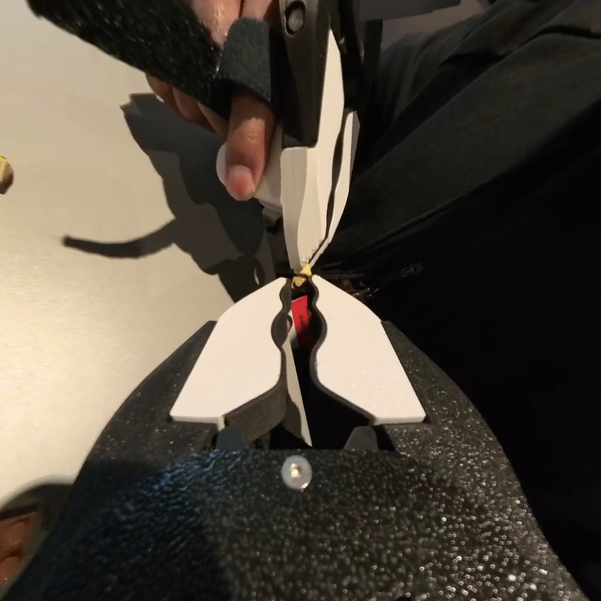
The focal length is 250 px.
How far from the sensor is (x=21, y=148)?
0.121m

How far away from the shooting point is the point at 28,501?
8.4 centimetres

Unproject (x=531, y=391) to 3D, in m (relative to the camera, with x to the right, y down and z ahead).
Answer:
(0.150, 0.059, 0.164)

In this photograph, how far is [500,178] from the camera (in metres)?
0.178

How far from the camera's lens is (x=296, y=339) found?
193 mm

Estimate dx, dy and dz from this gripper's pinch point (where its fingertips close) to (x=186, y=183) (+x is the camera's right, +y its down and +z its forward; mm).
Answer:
(-80, -73, 37)

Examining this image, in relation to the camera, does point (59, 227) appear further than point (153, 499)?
Yes

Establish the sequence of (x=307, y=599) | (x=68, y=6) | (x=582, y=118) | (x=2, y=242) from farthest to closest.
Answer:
(x=582, y=118), (x=2, y=242), (x=68, y=6), (x=307, y=599)

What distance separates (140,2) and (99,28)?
13 mm

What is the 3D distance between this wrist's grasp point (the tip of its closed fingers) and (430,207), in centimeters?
14.4

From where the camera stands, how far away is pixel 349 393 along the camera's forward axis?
0.068 m

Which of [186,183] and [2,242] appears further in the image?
[186,183]

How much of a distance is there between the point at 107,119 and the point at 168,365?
0.574 feet

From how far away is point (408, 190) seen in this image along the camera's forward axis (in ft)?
0.729

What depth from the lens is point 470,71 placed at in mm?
203

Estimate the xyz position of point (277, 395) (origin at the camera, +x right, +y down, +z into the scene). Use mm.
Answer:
(-6, 27, 70)

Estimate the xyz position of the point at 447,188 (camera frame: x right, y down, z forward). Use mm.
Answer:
(117, -89, 201)

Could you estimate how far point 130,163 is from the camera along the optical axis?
0.156 meters

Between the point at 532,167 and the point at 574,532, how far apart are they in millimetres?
232

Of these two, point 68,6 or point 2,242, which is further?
point 2,242

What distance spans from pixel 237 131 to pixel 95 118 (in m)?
0.116

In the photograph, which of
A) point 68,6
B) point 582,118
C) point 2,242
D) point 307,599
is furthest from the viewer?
point 582,118

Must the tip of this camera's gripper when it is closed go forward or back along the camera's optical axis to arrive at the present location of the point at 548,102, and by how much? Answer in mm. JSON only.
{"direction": "forward", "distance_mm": 19}

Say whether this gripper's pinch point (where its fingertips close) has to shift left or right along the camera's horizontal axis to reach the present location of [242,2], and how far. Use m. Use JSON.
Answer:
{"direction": "left", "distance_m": 0.024}

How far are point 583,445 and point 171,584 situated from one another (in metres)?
0.220

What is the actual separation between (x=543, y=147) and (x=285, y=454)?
232mm

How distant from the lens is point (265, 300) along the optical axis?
10.6cm
